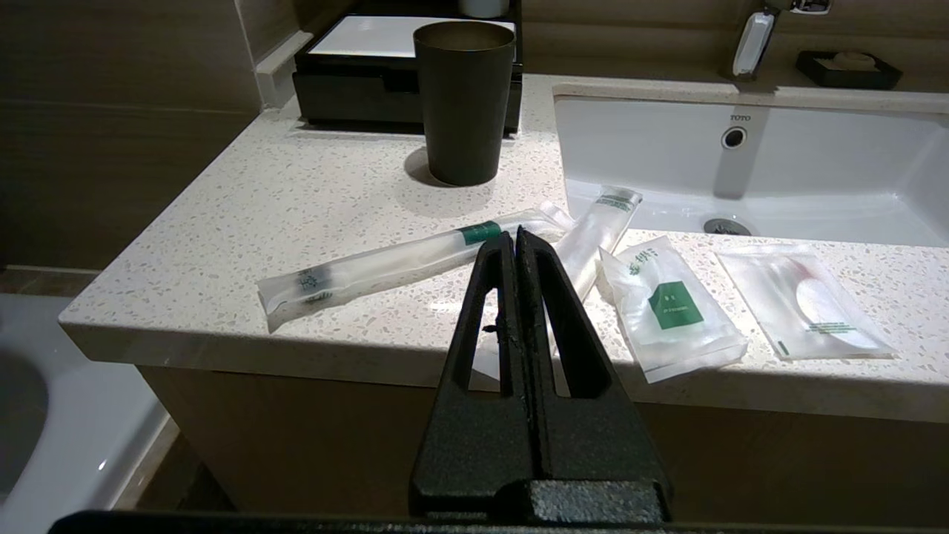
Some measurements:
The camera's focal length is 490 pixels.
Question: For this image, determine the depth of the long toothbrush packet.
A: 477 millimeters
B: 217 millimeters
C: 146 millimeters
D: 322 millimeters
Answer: D

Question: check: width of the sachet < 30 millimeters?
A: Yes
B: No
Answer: B

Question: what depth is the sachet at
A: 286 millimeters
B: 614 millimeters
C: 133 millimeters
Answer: A

